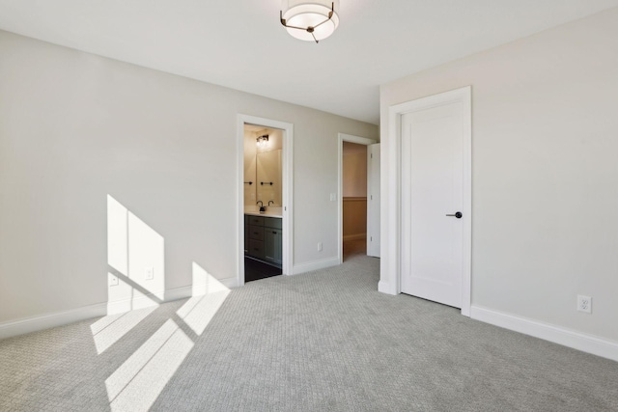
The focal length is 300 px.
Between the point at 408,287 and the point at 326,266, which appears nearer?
the point at 408,287

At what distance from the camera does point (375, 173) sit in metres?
5.43

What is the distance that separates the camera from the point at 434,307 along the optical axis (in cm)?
304

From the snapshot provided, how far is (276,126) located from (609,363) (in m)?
3.85

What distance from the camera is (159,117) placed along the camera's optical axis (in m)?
3.11

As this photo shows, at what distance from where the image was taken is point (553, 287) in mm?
2354

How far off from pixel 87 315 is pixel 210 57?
2.63m

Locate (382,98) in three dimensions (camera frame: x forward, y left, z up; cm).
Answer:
(350, -86, 125)

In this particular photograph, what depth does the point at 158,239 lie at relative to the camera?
311 centimetres

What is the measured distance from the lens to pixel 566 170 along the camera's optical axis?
7.49ft

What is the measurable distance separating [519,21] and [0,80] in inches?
159

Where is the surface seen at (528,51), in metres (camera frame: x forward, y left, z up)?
(2.44, -1.79, 1.26)

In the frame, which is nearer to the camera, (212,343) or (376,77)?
(212,343)

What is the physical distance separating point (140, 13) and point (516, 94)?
3.00m

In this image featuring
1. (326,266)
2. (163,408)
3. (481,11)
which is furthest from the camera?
(326,266)

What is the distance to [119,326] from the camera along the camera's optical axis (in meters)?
2.58

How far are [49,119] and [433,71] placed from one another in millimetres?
3560

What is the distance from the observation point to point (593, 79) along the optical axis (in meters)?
2.17

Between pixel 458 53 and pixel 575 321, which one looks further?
pixel 458 53

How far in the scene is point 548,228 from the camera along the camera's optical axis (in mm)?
2373

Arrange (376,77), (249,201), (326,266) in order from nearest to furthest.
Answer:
(376,77) → (326,266) → (249,201)

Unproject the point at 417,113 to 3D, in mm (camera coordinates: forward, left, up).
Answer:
(3258, -1180, 1007)

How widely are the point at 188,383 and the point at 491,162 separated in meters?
2.90
